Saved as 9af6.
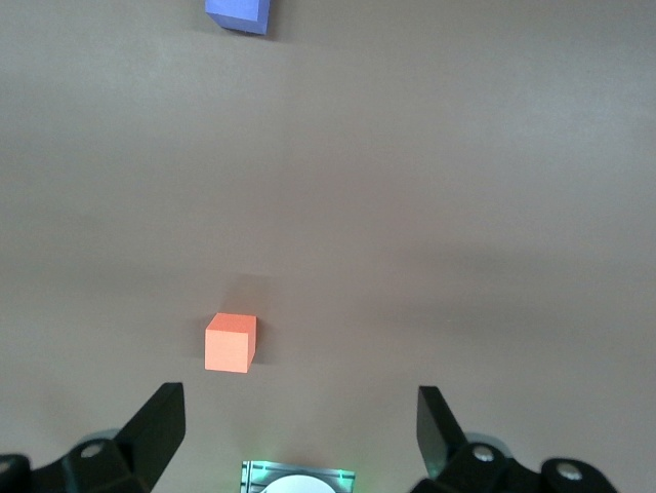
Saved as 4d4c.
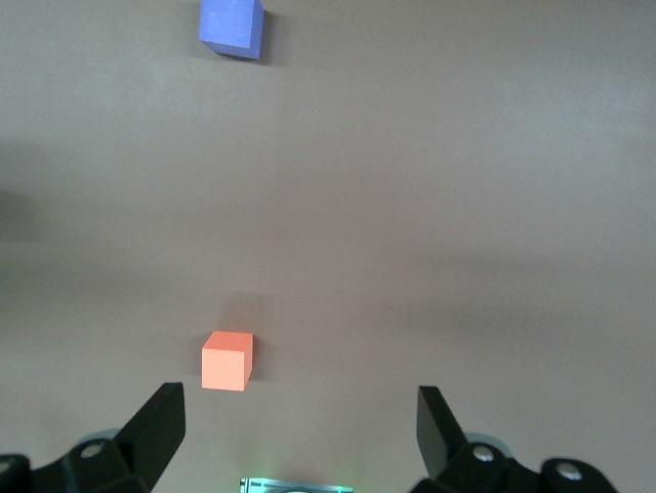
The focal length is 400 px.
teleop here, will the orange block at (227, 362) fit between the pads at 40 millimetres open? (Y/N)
N

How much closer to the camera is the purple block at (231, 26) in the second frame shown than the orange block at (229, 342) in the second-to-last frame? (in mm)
104 millimetres

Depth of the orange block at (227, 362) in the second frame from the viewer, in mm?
around 558 millimetres

